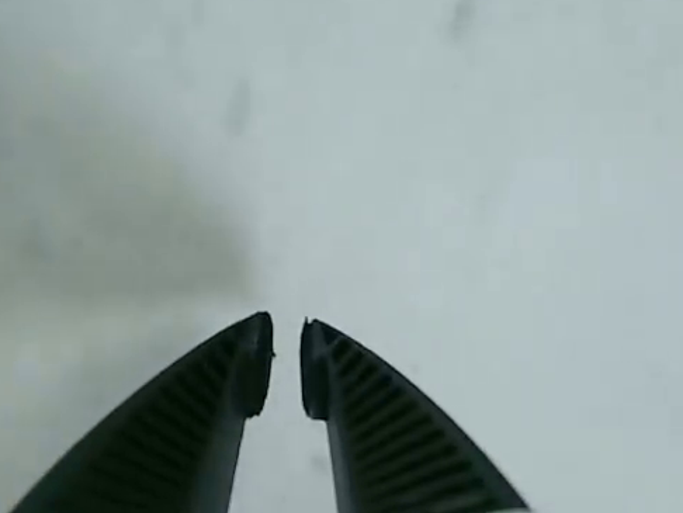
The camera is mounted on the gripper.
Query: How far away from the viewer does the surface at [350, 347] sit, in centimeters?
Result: 12.3 cm
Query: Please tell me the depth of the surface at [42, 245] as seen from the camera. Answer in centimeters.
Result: 13.2 cm
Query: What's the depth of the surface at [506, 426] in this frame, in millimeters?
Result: 187 mm
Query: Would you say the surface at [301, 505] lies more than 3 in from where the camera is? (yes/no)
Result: yes
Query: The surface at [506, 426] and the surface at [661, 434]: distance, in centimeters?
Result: 6.2 cm
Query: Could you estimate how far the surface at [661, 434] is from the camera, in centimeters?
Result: 21.0 cm
